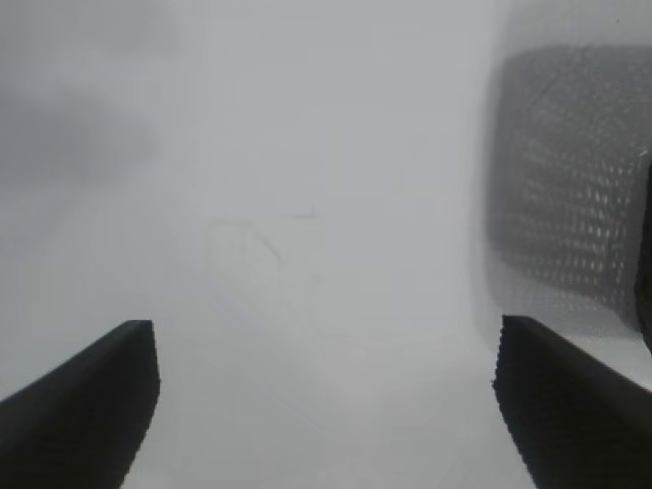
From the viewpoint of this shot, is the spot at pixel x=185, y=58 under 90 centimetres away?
yes
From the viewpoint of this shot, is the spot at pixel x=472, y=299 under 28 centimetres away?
no
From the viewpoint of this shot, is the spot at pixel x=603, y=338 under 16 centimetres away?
no
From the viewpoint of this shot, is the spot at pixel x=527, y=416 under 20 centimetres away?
yes
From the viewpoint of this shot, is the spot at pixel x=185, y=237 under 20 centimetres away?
no
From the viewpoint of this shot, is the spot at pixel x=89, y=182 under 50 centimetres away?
yes
